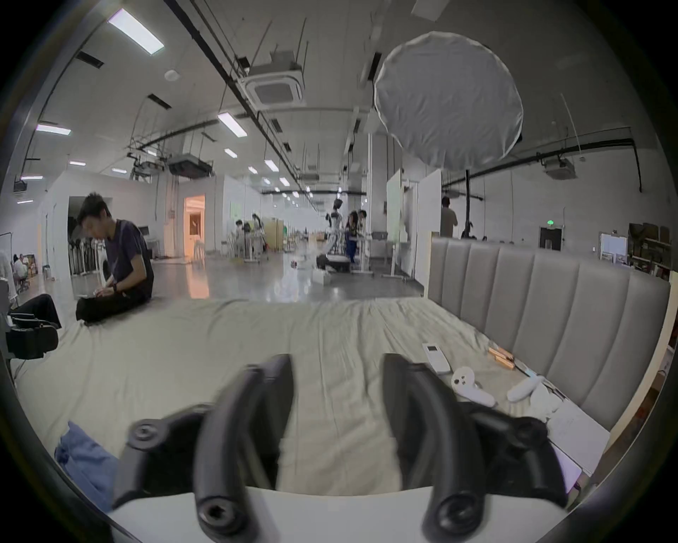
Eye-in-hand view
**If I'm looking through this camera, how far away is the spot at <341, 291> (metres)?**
2.93 m

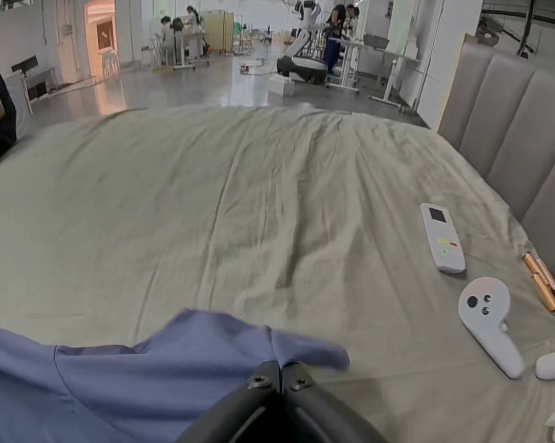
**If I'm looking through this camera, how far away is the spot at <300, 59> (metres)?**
3.23 m

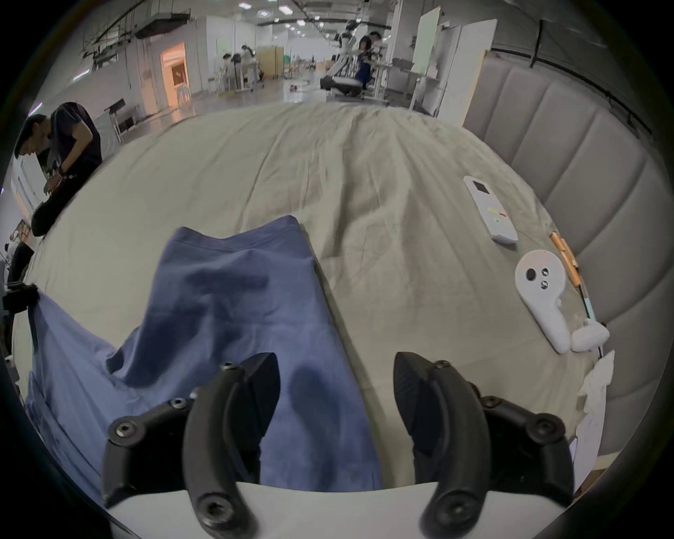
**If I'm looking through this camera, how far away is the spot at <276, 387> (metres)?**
0.10 m

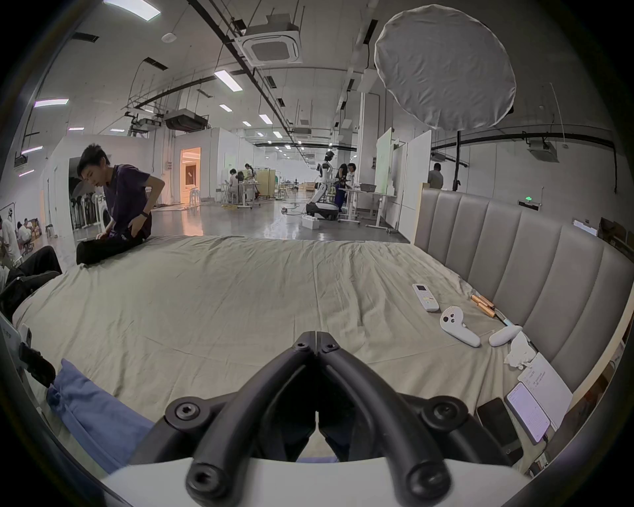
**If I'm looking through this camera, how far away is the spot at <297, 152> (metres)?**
6.56 m

